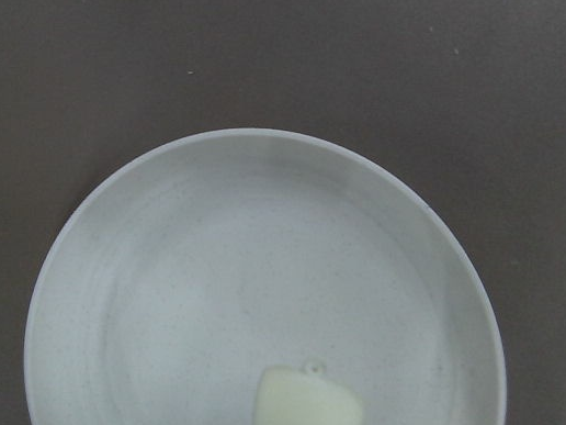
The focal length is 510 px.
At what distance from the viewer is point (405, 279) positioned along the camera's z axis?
222 mm

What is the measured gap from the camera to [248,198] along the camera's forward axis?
0.757 feet

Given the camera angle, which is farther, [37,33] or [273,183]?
[37,33]

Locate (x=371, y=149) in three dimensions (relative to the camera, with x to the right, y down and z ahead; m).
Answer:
(0.039, -0.028, 0.228)

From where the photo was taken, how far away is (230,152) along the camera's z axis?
0.725 ft

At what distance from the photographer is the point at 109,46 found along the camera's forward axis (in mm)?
246

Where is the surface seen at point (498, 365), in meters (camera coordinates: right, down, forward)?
(0.085, 0.060, 0.204)

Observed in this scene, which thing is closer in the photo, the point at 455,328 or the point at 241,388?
the point at 455,328

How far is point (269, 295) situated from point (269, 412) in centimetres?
5.2

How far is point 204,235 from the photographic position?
23.6 cm

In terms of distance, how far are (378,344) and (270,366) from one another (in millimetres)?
50

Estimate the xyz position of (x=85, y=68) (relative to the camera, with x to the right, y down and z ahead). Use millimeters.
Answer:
(-99, -72, 248)

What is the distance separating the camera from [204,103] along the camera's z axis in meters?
0.239

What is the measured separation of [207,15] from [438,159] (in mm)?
126

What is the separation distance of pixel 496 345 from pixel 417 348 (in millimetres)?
32

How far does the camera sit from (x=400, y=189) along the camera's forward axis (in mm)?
206

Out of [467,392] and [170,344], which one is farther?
[170,344]

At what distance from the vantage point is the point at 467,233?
221mm

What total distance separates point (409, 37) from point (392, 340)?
13.3 cm

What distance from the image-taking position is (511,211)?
0.219 meters

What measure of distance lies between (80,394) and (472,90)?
0.222 metres
